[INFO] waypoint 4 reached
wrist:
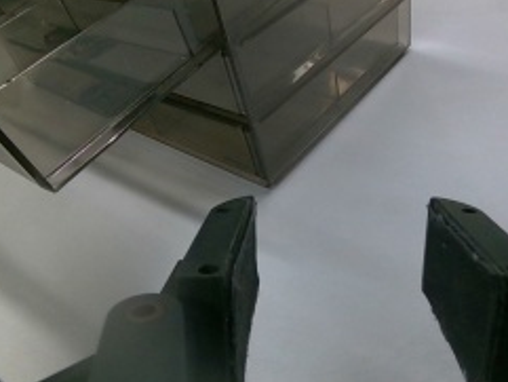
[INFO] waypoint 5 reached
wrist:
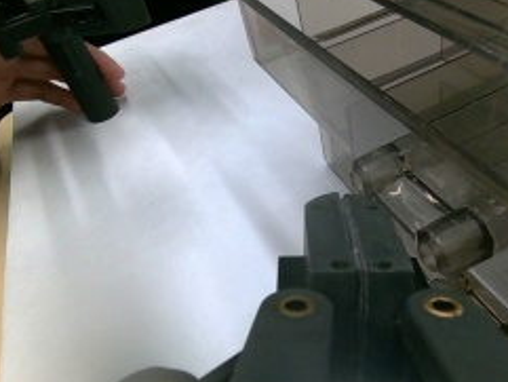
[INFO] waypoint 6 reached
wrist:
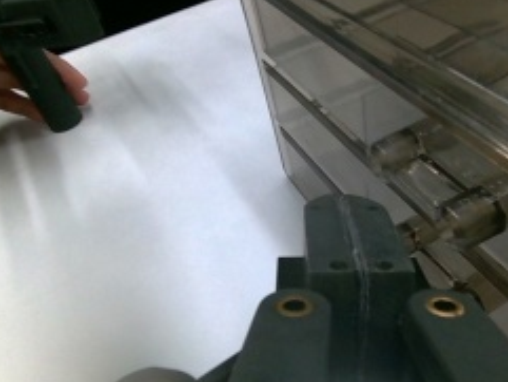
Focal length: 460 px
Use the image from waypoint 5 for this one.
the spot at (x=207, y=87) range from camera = 33.7 centimetres
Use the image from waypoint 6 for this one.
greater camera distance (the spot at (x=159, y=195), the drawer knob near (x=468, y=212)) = the spot at (x=159, y=195)
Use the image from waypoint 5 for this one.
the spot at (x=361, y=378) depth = 7.6 centimetres
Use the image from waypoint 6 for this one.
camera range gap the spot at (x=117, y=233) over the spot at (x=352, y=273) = 17.0 centimetres
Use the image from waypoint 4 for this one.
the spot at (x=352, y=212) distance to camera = 19.0 centimetres
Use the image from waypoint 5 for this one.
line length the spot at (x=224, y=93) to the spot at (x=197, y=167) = 7.7 centimetres
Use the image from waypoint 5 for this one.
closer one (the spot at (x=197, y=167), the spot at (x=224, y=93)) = the spot at (x=197, y=167)
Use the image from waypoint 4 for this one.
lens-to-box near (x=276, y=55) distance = 18.6 centimetres
